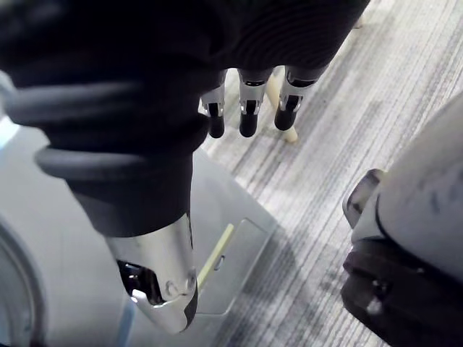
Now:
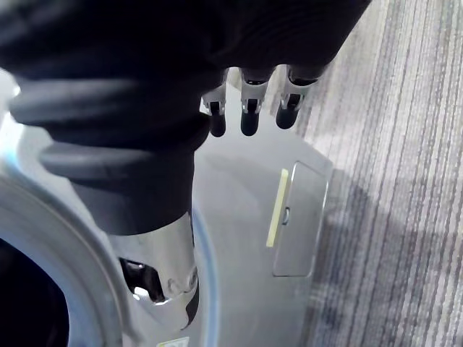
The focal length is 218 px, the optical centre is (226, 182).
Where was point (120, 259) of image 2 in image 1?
on the gripper
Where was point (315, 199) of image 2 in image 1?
[253, 248]
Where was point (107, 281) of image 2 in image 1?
[31, 296]
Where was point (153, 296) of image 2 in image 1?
on the gripper
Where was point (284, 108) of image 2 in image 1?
on the gripper
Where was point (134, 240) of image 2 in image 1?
on the gripper
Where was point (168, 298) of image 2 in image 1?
on the gripper
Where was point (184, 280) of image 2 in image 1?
on the gripper
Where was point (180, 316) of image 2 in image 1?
on the gripper
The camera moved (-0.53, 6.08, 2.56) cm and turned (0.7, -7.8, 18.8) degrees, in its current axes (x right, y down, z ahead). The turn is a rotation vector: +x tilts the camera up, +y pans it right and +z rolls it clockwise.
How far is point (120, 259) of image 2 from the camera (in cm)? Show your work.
Same point in image 1: it moves with the camera, so can't triangulate
Depth ≈ 6.0 cm
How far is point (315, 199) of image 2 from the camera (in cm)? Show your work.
Same point in image 1: (253, 248)
Lens distortion: small
Corrected for the turn = (253, 248) rotated by (-0.7, 7.8, -18.8) degrees = (305, 235)
Shift in y = 235 − 199 = 36 px
Pixels from centre = 235 − 182 = 53 px
Depth = (focal length × move down − pixels from centre × move ahead) ÷ shift = (218 × 6.08 − 53 × 2.56) ÷ 36 = (1325.44 − 135.68) ÷ 36 = 1189.76 ÷ 36 = 33.0 cm
